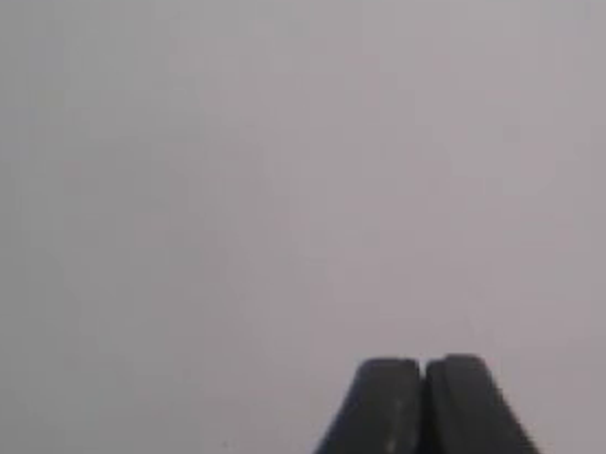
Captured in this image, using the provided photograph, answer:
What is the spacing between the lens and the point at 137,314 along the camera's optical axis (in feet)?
2.274

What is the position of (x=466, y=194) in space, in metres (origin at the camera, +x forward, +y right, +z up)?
(0.633, 0.096, 0.019)

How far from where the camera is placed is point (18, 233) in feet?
2.260

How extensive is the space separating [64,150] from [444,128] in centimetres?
22.8

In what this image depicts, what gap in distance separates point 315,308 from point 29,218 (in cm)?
18.2

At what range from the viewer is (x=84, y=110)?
656 millimetres

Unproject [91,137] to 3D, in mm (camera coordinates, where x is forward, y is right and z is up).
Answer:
(661, -126, 54)

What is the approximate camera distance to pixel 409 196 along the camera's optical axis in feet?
2.097

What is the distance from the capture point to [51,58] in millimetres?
649

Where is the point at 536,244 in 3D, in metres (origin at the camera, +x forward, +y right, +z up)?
(0.636, 0.139, -0.011)

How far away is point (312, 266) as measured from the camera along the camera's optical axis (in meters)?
0.663

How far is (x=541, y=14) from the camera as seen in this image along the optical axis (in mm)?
593

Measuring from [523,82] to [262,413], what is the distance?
0.876 ft

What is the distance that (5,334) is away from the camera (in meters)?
0.712

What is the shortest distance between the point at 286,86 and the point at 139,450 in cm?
26.0

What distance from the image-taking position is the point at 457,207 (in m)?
0.636

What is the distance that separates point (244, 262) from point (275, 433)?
11.5cm

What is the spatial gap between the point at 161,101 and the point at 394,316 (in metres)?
0.191
